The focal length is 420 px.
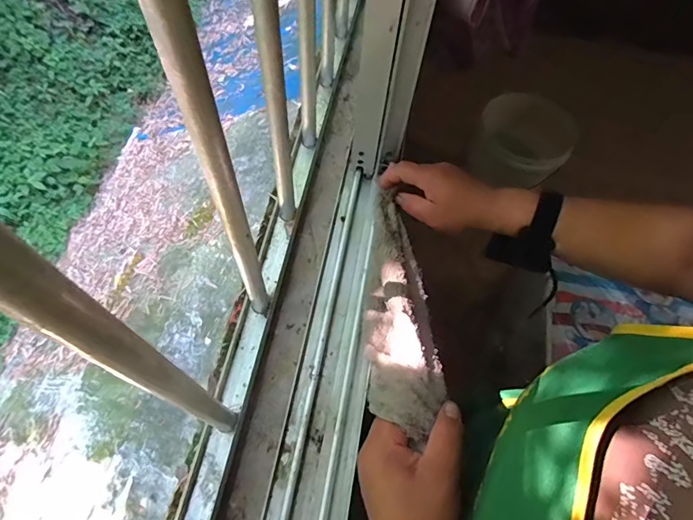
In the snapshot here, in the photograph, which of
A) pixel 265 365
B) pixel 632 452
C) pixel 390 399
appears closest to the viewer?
pixel 632 452

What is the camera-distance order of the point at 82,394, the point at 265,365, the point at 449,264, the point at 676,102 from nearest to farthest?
1. the point at 265,365
2. the point at 449,264
3. the point at 676,102
4. the point at 82,394

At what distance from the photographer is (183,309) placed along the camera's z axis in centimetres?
238.2

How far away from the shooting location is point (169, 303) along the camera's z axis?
2.46 meters

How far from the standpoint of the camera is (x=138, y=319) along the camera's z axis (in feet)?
8.14

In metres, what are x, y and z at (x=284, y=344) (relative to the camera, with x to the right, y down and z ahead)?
(-0.068, 0.093, 0.457)

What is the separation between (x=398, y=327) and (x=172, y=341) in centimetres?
217.1

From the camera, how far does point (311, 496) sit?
1.259 ft

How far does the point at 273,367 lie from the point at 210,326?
6.252 ft

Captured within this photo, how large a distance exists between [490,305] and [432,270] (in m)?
0.24

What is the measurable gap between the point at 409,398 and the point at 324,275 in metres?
0.22

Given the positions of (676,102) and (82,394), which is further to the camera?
(82,394)

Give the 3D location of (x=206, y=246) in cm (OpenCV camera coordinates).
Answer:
(-88.1, -8.3, 261.3)

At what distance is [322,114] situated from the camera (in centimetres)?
60.7

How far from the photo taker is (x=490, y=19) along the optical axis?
3.111 feet

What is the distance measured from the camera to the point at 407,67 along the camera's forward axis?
0.41 metres

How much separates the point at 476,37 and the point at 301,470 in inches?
42.27

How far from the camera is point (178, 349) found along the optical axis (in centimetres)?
220.3

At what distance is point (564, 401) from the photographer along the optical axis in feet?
0.80

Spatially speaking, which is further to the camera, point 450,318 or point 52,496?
point 52,496

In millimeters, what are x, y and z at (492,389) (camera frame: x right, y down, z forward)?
(510, 452, 1452)

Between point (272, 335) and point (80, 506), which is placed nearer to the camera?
point (272, 335)

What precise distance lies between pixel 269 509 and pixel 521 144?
1783 millimetres
